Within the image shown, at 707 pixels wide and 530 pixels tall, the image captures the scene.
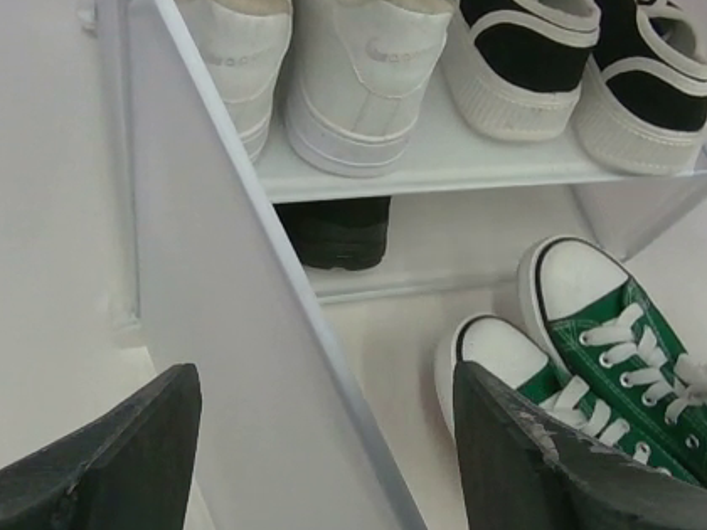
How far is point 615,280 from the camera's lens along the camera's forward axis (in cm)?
47.5

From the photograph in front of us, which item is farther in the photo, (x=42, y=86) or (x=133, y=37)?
(x=42, y=86)

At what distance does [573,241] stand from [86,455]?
0.443 meters

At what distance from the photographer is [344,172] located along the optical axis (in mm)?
367

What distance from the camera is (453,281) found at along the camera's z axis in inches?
21.72

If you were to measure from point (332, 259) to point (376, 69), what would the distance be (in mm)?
196

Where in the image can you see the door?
(273, 443)

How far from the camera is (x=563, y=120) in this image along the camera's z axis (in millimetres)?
425

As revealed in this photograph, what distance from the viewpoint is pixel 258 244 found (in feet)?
0.517

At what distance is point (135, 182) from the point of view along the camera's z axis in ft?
0.968

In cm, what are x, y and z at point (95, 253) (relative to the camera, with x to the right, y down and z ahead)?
(-19.3, -0.9, 48.3)

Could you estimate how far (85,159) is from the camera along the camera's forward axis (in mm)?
521

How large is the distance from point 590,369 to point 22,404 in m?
0.370

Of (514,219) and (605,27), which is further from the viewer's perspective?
(514,219)

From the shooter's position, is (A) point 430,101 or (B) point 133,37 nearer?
(B) point 133,37

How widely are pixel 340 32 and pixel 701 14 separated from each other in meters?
0.286

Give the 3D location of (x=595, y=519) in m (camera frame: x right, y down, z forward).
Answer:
(0.025, 0.027, 0.068)

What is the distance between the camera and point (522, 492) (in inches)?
3.64
